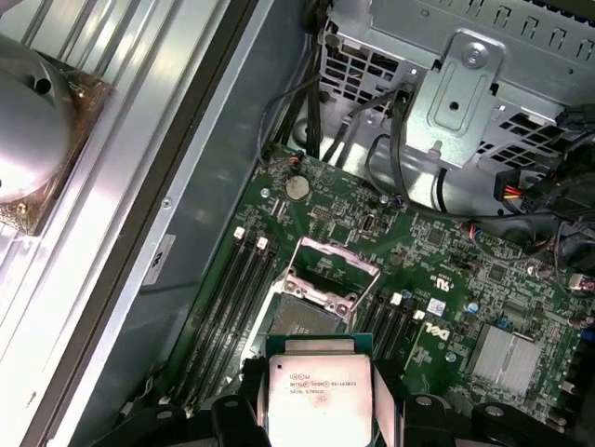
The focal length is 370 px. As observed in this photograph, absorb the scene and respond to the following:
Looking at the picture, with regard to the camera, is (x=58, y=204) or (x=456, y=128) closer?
(x=456, y=128)

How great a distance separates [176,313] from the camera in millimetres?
282

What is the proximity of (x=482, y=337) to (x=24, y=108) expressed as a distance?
40.8 centimetres

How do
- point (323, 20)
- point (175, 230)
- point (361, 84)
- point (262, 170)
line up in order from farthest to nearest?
point (262, 170) > point (361, 84) > point (323, 20) > point (175, 230)

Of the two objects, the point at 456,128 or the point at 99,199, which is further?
the point at 99,199

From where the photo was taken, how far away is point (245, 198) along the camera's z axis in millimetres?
315

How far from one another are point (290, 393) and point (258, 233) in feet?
0.584

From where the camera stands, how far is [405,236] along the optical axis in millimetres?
309

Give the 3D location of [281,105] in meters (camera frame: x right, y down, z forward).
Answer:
(-0.014, -0.105, 0.315)

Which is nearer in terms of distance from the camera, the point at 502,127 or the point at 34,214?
the point at 502,127

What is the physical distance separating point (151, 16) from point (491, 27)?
306 mm

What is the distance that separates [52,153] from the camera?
0.322m

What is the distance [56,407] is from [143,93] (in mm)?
287

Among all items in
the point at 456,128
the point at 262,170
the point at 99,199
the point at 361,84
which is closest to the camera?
the point at 456,128

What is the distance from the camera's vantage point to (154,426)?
0.313ft

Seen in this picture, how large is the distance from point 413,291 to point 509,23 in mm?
202

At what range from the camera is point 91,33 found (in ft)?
1.174

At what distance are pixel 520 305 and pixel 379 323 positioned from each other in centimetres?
11.8

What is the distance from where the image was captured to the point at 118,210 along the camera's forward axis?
1.124ft

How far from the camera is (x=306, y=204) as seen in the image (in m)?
0.313

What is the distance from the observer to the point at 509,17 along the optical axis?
0.778 feet

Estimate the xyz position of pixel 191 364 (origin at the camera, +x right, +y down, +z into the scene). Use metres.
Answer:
(-0.087, 0.112, 0.303)

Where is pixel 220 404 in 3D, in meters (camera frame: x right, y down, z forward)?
(-0.022, 0.051, 0.106)
